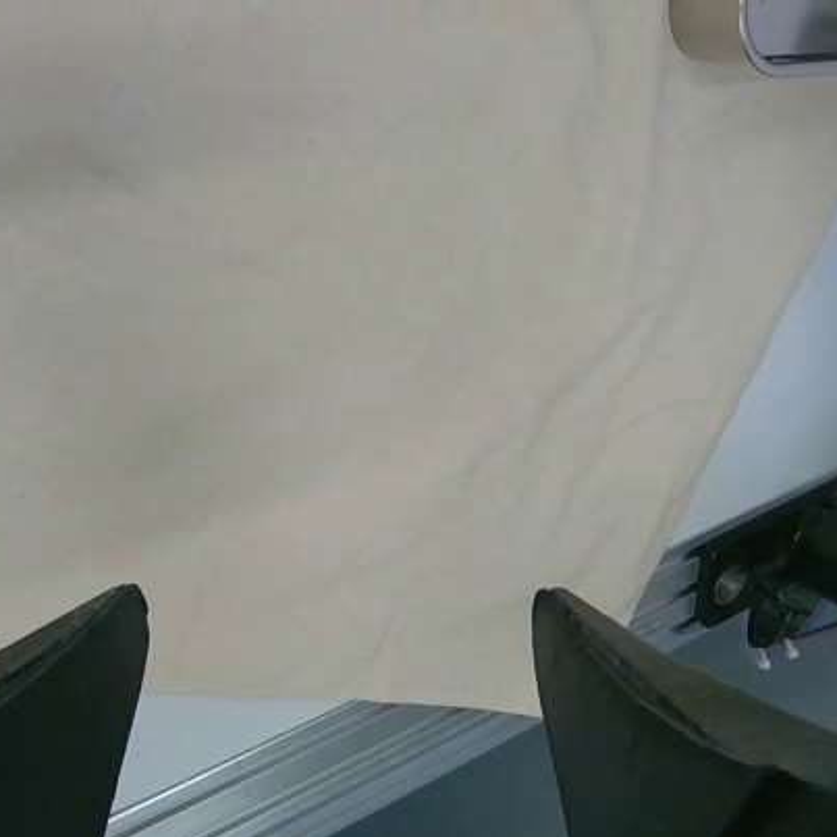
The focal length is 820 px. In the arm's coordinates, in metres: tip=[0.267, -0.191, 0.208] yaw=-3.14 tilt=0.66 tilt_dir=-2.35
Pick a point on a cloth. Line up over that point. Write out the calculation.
Cloth: pixel (339, 322)
Spot straight below the gripper: (116, 362)
Offset right in the image ~ 0.092 m
Offset up in the image ~ 0.005 m
Image right, in the arm's axes = (cos(yaw), sin(yaw)) = (cos(-3.14), sin(-3.14)) = (-1.000, -0.002)
Image up, in the arm's axes = (-sin(yaw), cos(yaw)) = (0.002, -1.000)
Move = offset right * image right + offset up * image up = 0.092 * (-1.000, -0.002) + 0.005 * (0.002, -1.000) = (-0.092, -0.005) m
Goal = tip + move = (0.267, -0.191) + (-0.092, -0.005) = (0.175, -0.196) m
Length of the move = sqrt((-0.092)**2 + (-0.005)**2) = 0.092 m
Lined up already (within 0.02 m)? 0.092 >= 0.02, so no
